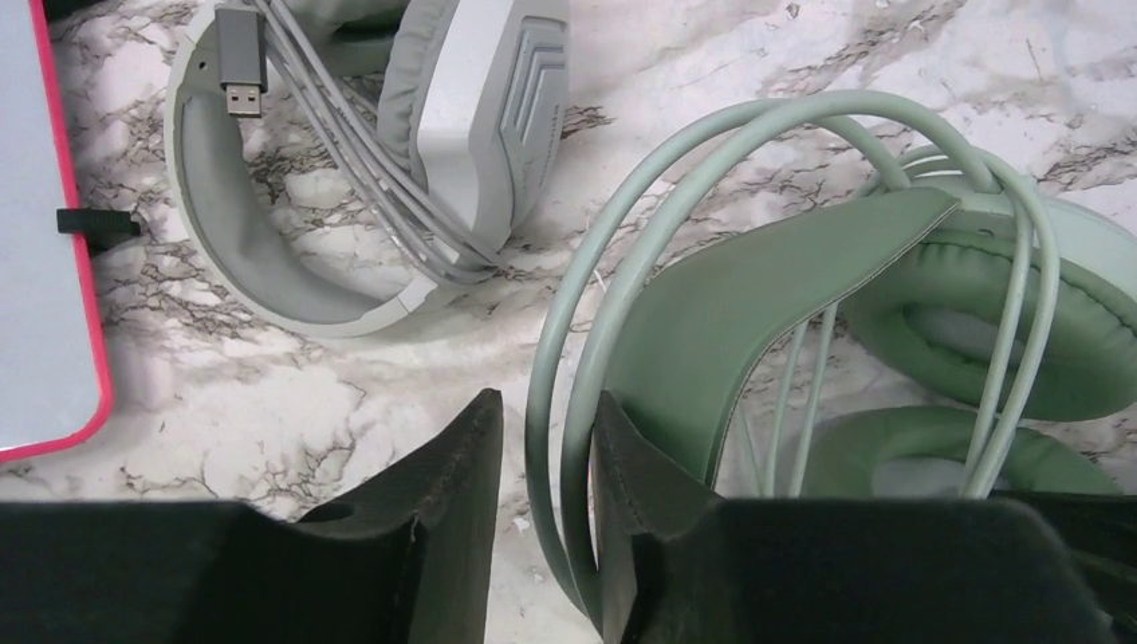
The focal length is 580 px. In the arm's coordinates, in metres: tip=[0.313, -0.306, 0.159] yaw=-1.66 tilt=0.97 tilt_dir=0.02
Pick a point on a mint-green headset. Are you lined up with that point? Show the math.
Mint-green headset: at (953, 255)
Going straight down, the gripper lands at: (545, 402)
Gap right in the picture ≈ 0.127 m
Gap up in the picture ≈ 0.047 m
Picture right, in the arm's axes = (cos(yaw), sin(yaw)) = (cos(-1.66), sin(-1.66)) = (-0.089, -0.996)
Picture up, in the arm's axes = (-sin(yaw), cos(yaw)) = (0.996, -0.089)
Move = gap right · picture right + gap up · picture up = 0.127 · (-0.089, -0.996) + 0.047 · (0.996, -0.089) = (0.036, -0.131) m
Target = tip + move = (0.313, -0.306) + (0.036, -0.131) = (0.349, -0.437) m
Length of the move = √(0.036² + (-0.131)²) = 0.136 m
Lined up (within 0.02 m)? 0.136 ≥ 0.02, so no
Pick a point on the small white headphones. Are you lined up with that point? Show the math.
Small white headphones: at (448, 164)
Going straight down, the gripper lands at: (545, 402)
Gap right in the picture ≈ -0.049 m
Gap up in the picture ≈ 0.087 m
Picture right, in the arm's axes = (cos(yaw), sin(yaw)) = (cos(-1.66), sin(-1.66)) = (-0.089, -0.996)
Picture up, in the arm's axes = (-sin(yaw), cos(yaw)) = (0.996, -0.089)
Move = gap right · picture right + gap up · picture up = -0.049 · (-0.089, -0.996) + 0.087 · (0.996, -0.089) = (0.091, 0.041) m
Target = tip + move = (0.313, -0.306) + (0.091, 0.041) = (0.404, -0.265) m
Length of the move = √(0.091² + 0.041²) = 0.100 m
Lined up (within 0.02 m)? 0.100 ≥ 0.02, so no
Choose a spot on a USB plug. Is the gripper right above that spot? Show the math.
USB plug: at (243, 110)
Going straight down, the gripper lands at: (545, 402)
Gap right in the picture ≈ -0.134 m
Gap up in the picture ≈ 0.113 m
Picture right, in the arm's axes = (cos(yaw), sin(yaw)) = (cos(-1.66), sin(-1.66)) = (-0.089, -0.996)
Picture up, in the arm's axes = (-sin(yaw), cos(yaw)) = (0.996, -0.089)
Move = gap right · picture right + gap up · picture up = -0.134 · (-0.089, -0.996) + 0.113 · (0.996, -0.089) = (0.124, 0.123) m
Target = tip + move = (0.313, -0.306) + (0.124, 0.123) = (0.437, -0.183) m
Length of the move = √(0.124² + 0.123²) = 0.175 m
Lined up (within 0.02 m)? 0.175 ≥ 0.02, so no
